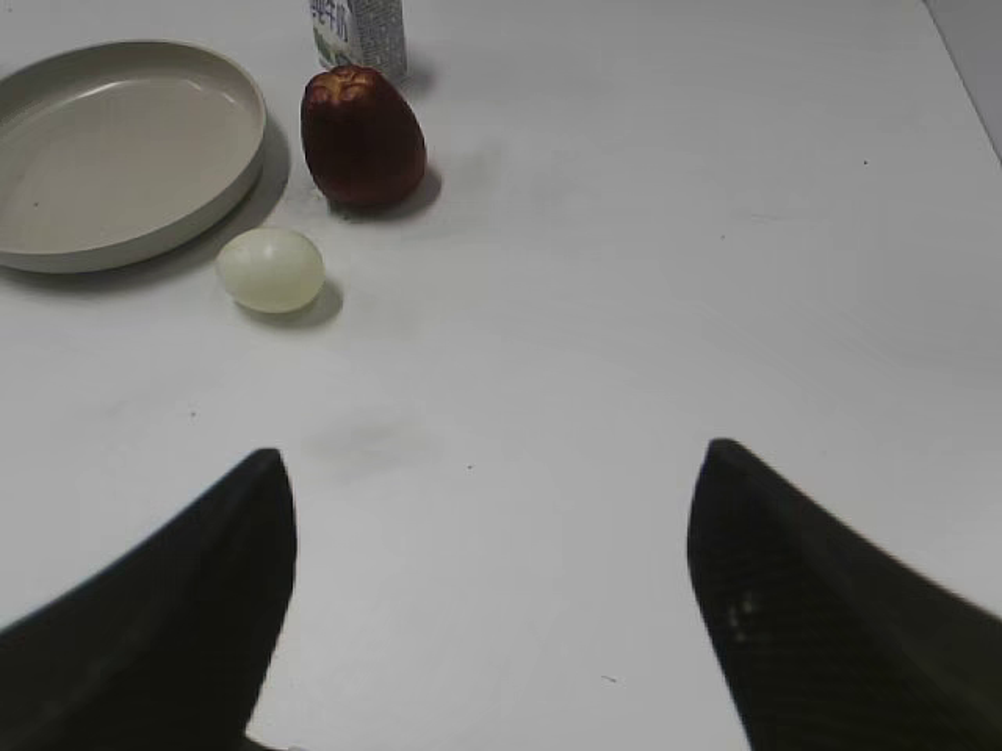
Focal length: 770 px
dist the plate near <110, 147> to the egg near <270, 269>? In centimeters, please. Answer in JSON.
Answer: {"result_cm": 19.0}
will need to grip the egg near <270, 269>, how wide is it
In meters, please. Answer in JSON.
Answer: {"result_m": 0.053}
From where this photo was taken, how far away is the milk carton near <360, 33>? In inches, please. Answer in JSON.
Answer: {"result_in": 19.1}
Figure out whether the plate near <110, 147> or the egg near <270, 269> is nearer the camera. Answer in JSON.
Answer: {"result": "egg"}
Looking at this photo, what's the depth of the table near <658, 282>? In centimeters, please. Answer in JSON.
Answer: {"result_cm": 41.5}
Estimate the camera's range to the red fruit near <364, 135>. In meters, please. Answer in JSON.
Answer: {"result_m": 0.408}
